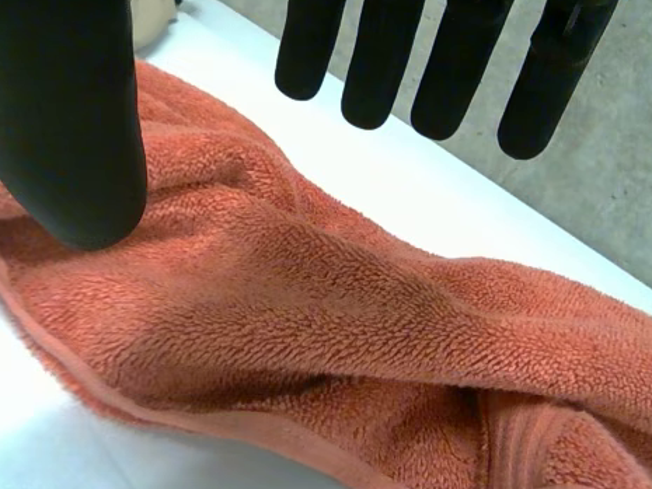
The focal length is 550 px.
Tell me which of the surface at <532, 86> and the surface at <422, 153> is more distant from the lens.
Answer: The surface at <422, 153>.
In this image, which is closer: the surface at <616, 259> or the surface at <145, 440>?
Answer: The surface at <145, 440>.
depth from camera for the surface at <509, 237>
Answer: 47.8 cm.
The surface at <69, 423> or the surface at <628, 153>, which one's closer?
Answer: The surface at <69, 423>.
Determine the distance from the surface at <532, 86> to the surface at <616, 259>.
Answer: 49.9 cm.
